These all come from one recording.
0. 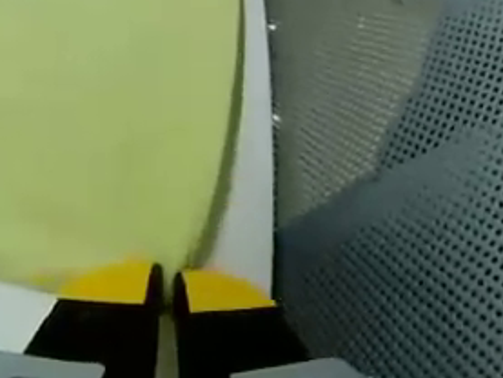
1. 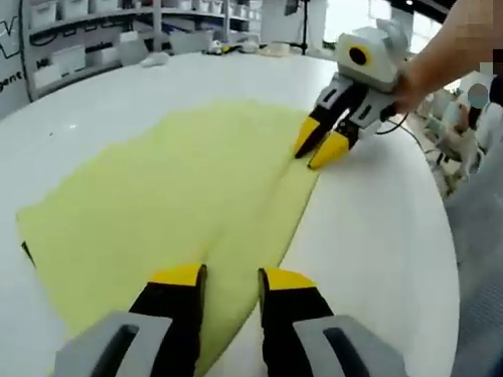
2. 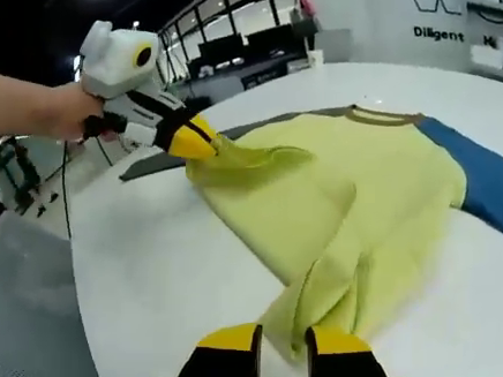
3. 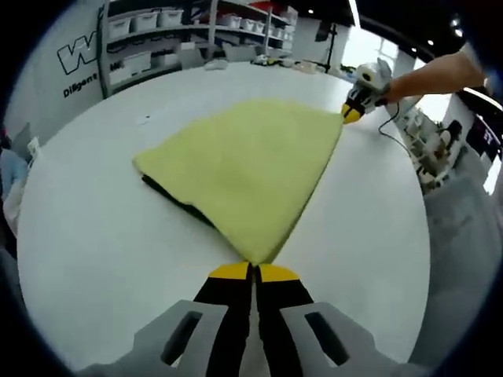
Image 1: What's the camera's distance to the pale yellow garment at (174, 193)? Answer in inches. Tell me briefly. Roughly 6.8 inches from the viewpoint.
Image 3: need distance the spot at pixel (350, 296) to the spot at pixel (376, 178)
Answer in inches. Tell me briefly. Roughly 7.9 inches in a straight line.
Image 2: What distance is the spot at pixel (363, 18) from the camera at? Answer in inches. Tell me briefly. Somewhere near 71.8 inches.
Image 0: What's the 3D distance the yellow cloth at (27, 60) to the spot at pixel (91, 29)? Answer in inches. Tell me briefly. Looks like 1.4 inches.
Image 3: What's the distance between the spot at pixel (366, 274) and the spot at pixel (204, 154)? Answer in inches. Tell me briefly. 9.0 inches
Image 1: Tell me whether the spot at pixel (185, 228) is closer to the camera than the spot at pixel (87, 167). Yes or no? Yes
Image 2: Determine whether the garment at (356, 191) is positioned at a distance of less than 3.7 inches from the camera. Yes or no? No
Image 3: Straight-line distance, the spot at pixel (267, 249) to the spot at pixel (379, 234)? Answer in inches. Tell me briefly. Roughly 5.6 inches.
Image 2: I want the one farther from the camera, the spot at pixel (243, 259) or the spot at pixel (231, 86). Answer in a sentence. That would be the spot at pixel (231, 86).
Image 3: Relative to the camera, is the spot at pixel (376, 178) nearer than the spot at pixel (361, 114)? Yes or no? Yes
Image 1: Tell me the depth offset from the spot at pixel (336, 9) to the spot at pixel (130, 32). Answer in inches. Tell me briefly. Roughly -84.1 inches.
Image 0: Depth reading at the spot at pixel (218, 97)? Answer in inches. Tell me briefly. Maybe 6.5 inches.
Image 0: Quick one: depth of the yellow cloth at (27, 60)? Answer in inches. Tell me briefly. 5.8 inches or so.
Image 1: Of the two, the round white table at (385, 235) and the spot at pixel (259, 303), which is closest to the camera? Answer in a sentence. Pretty sure it's the spot at pixel (259, 303).
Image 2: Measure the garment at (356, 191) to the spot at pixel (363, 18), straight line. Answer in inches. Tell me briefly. About 100.3 inches.
